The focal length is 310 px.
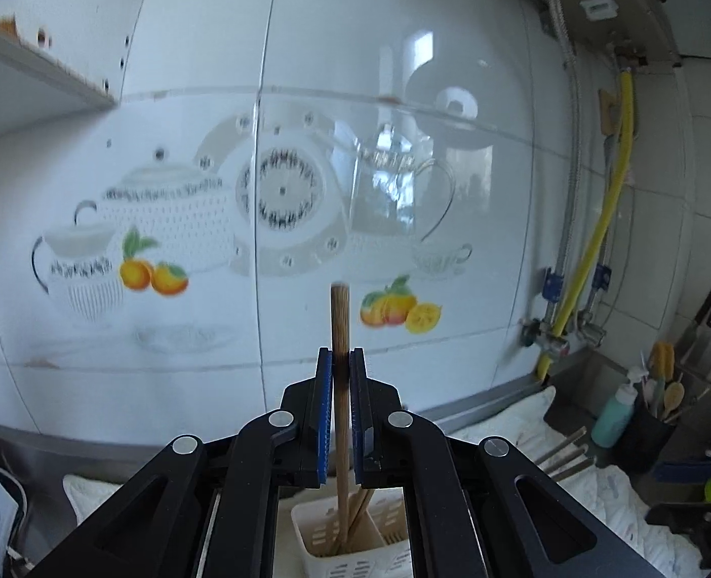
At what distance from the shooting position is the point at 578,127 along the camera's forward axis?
28.0 cm

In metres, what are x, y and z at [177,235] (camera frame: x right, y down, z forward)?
(-0.146, -0.043, 0.225)

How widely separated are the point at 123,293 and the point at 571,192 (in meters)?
0.511

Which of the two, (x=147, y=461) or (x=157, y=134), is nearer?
(x=157, y=134)

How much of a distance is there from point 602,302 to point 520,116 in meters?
0.458

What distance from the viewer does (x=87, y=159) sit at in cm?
17.1

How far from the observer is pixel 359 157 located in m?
0.260

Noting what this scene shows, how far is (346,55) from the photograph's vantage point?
0.730ft

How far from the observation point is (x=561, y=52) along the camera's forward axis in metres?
0.299

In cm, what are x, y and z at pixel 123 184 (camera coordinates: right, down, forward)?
(-18.9, -8.4, 19.3)

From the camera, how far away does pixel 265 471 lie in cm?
6.2

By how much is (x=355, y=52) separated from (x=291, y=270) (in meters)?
0.211

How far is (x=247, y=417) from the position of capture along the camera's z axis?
1.003ft

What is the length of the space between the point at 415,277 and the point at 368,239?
68 millimetres

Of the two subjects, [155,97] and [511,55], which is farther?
[511,55]

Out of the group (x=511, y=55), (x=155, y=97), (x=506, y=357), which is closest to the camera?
(x=155, y=97)

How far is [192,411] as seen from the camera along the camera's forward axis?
0.280 meters

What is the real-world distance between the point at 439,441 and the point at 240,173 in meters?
0.235

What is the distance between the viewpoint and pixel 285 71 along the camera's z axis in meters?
0.211

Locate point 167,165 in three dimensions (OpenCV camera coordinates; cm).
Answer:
(-15.0, -9.8, 20.3)

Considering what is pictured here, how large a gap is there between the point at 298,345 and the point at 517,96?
1.283ft

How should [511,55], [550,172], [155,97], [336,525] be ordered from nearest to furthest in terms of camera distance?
[155,97]
[336,525]
[511,55]
[550,172]

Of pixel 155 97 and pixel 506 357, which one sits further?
pixel 506 357
